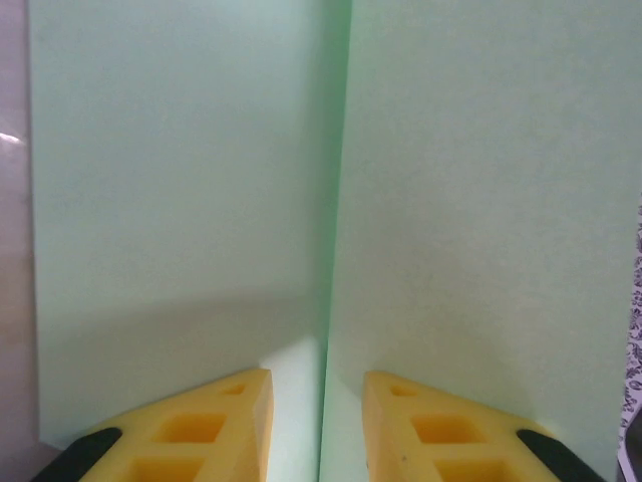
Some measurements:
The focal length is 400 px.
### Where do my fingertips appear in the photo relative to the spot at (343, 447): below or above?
above

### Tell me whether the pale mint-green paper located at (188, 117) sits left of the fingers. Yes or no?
yes

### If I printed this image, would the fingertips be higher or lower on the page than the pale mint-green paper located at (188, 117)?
lower

